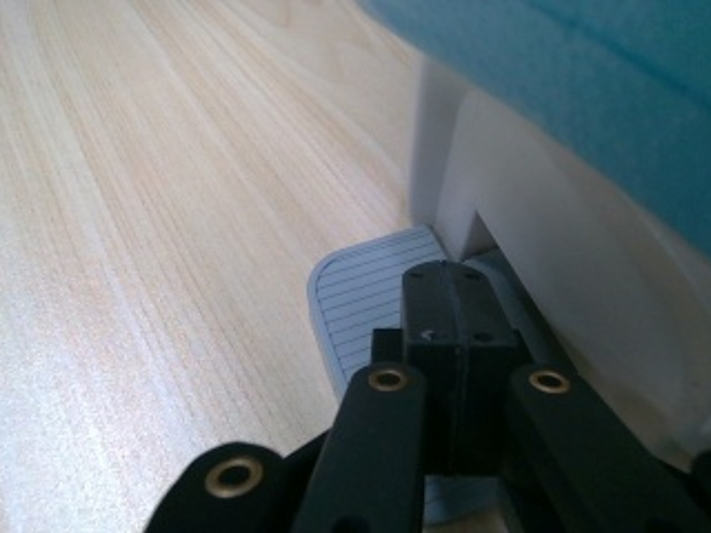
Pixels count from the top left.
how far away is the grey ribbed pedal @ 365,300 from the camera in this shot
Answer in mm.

About 118 millimetres.

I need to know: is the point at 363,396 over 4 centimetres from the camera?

Yes.

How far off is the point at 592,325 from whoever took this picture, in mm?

About 76 millimetres.

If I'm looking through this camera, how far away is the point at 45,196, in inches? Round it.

About 6 inches.

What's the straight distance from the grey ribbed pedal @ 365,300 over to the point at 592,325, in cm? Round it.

About 6 centimetres.

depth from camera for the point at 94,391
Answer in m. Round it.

About 0.11 metres.

